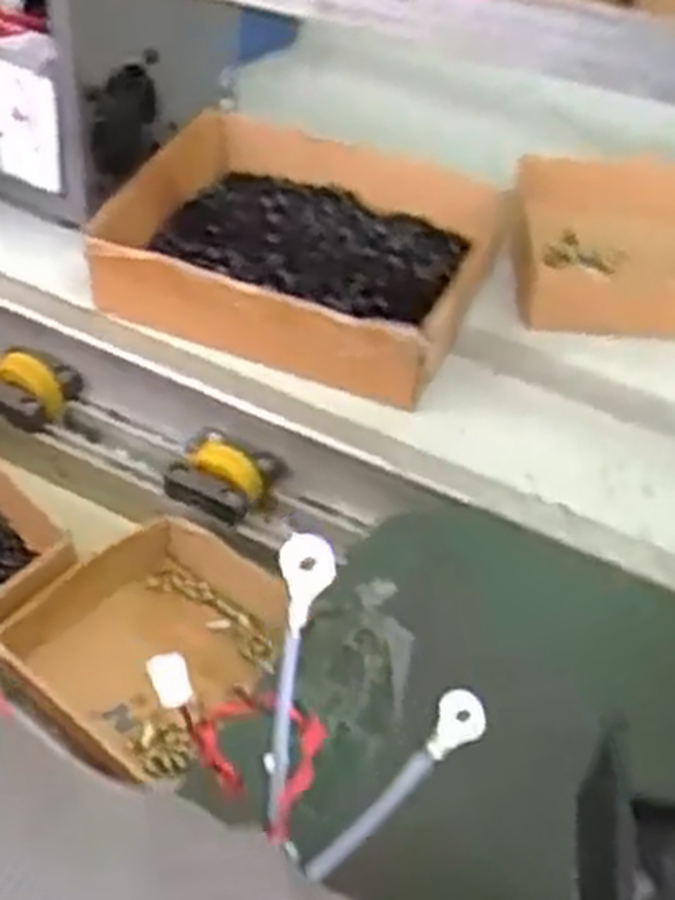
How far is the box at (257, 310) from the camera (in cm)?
74.7
